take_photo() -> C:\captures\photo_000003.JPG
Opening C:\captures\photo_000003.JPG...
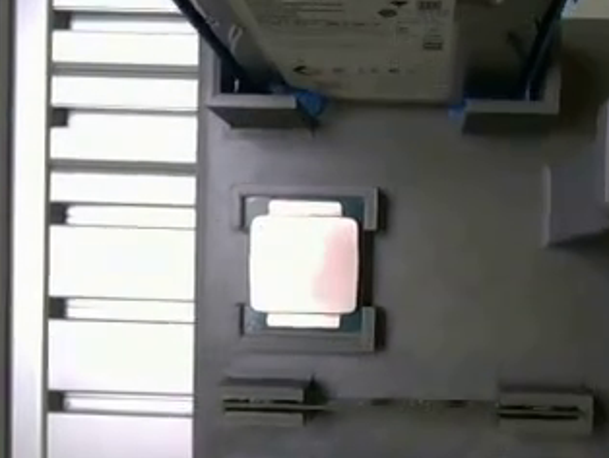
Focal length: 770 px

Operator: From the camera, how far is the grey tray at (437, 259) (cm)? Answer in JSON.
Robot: {"result_cm": 30.6}
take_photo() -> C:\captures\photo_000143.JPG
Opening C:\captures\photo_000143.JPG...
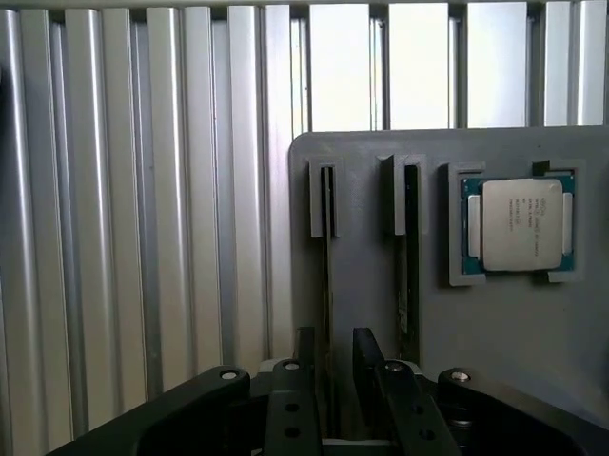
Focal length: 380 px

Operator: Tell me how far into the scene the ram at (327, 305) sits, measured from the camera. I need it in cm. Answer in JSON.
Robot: {"result_cm": 18.3}
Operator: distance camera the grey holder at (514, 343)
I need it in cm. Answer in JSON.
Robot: {"result_cm": 18.8}
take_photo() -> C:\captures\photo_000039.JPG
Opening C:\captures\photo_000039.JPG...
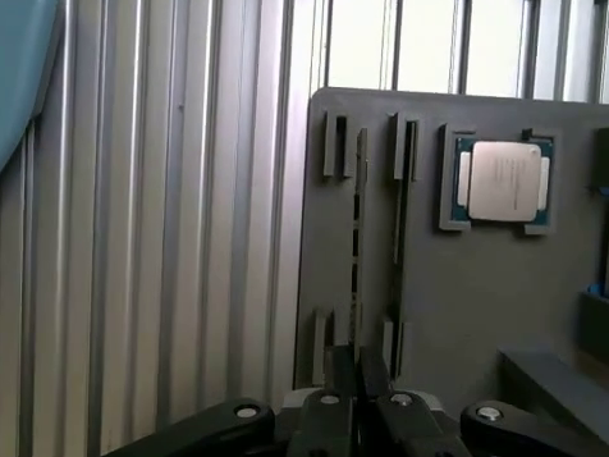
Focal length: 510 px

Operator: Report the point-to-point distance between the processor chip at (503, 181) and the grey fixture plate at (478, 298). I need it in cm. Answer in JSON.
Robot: {"result_cm": 6.8}
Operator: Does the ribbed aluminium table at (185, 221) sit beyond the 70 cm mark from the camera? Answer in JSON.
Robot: {"result": false}
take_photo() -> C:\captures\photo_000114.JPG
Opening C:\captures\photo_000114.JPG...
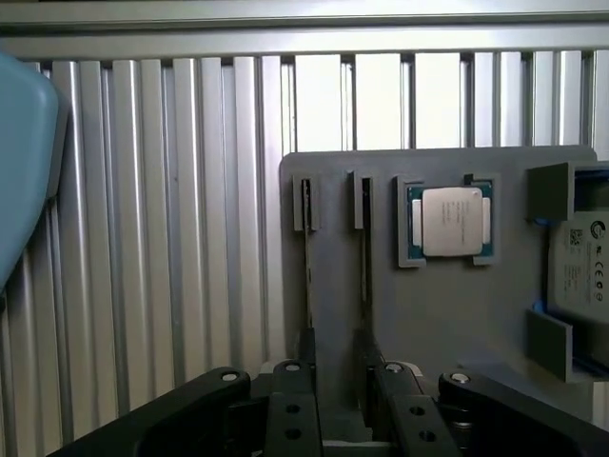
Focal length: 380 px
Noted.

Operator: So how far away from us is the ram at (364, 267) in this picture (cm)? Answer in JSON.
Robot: {"result_cm": 23.8}
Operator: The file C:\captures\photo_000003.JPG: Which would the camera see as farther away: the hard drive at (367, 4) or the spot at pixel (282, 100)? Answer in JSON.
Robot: {"result": "spot at pixel (282, 100)"}
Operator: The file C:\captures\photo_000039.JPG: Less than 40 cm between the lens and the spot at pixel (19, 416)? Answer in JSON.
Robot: {"result": true}
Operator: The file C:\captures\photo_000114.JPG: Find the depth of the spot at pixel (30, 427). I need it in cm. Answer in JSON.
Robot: {"result_cm": 25.9}
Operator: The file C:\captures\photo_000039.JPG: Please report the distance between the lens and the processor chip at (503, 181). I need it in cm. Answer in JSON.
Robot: {"result_cm": 26.7}
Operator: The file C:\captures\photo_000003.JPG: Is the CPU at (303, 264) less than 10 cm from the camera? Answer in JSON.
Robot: {"result": false}
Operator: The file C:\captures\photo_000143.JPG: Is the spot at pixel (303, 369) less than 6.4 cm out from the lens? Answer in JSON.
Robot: {"result": false}
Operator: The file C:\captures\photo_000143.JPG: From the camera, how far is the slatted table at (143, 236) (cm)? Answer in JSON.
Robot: {"result_cm": 19.4}
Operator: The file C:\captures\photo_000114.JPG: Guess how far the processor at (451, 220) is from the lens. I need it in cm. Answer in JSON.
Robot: {"result_cm": 23.1}
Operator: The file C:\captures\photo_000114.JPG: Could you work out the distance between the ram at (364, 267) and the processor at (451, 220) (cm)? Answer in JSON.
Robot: {"result_cm": 6.1}
